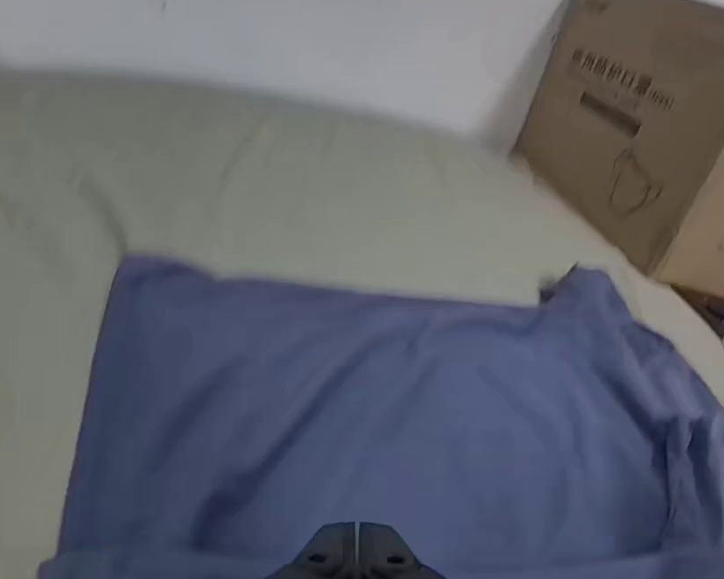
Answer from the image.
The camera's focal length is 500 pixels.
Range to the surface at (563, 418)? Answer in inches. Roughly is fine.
16
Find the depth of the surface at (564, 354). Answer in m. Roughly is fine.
0.48
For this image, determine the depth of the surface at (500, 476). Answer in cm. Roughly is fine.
34
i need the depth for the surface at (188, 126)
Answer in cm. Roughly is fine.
75
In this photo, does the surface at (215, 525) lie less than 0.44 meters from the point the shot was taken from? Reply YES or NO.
YES.
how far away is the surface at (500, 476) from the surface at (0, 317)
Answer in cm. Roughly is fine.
40
